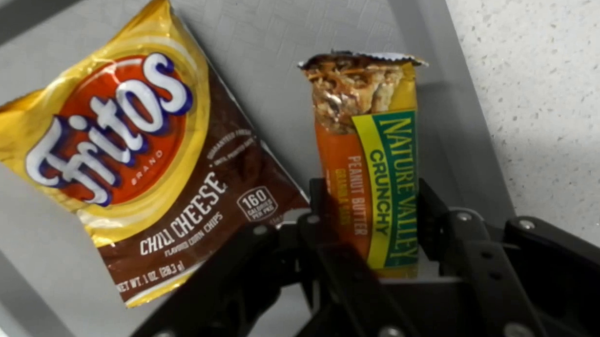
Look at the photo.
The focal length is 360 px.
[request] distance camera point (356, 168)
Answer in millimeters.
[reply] 138 millimeters
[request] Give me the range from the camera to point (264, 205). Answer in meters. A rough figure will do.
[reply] 0.19 meters
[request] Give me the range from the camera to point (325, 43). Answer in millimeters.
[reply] 184 millimeters
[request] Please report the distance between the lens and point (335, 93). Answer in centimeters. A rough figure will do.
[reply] 13 centimeters
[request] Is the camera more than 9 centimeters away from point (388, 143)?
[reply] Yes
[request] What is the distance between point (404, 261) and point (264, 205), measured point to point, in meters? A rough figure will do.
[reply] 0.08 meters
